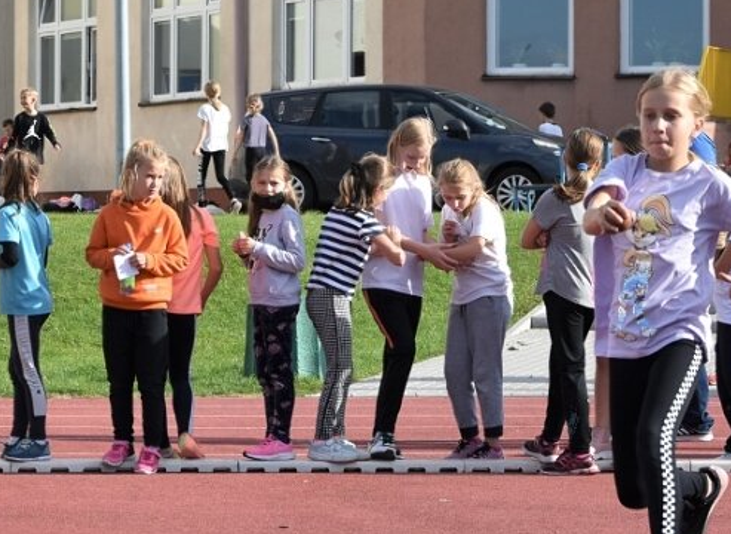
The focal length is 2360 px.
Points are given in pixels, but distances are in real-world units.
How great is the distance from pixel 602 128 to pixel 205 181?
6221 millimetres

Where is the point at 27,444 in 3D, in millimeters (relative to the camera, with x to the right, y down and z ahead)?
(-1824, 956, 12758)

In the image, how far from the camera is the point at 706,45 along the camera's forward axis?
33249mm

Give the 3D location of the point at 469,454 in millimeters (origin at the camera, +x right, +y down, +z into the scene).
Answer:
(559, 1010, 12751)

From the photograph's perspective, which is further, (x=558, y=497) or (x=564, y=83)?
(x=564, y=83)

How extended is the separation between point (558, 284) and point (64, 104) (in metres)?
31.6

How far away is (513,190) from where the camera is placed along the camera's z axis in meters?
28.4

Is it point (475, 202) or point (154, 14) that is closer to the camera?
point (475, 202)

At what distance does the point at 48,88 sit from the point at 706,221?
36817mm

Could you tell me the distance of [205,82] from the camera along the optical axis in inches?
1535

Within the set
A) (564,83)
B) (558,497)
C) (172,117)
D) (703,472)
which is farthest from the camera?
(172,117)

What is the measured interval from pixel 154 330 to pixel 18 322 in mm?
930

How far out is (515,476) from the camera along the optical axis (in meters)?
12.3

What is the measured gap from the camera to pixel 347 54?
36.3 m

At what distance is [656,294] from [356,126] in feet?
73.4

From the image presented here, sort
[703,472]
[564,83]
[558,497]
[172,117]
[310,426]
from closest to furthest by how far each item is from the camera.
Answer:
[703,472] → [558,497] → [310,426] → [564,83] → [172,117]

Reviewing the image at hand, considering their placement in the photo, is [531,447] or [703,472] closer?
[703,472]

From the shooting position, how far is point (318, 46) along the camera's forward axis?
121 ft

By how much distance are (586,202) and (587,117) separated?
1012 inches

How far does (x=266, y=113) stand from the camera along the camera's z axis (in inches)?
1214

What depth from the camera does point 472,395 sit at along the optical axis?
12.7 m

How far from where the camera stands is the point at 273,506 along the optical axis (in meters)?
10.9

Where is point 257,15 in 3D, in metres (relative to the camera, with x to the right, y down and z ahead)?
(-1.73, -4.02, 37.73)
